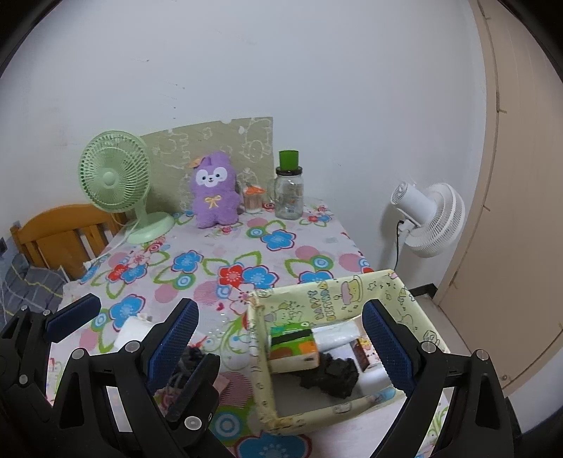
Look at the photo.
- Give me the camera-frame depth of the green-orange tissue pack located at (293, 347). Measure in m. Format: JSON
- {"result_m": 0.217}
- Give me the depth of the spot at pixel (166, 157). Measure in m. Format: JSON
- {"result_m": 0.590}
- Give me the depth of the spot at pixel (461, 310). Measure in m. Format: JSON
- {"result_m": 0.917}
